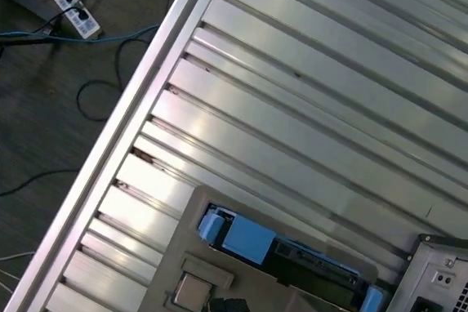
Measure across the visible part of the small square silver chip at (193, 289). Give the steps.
Physical size ~ 3.3 cm
Edge pixels: (186, 308), (199, 278)
Size in pixels = sqrt((199 - 186)**2 + (308 - 278)**2) = 33 px
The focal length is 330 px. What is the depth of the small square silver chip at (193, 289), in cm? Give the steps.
Depth = focal length * physical size / size in pixels = 330 * 3.3 / 33 = 33.0 cm
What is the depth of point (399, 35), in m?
0.362
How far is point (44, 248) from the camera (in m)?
0.348
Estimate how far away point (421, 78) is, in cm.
36.0
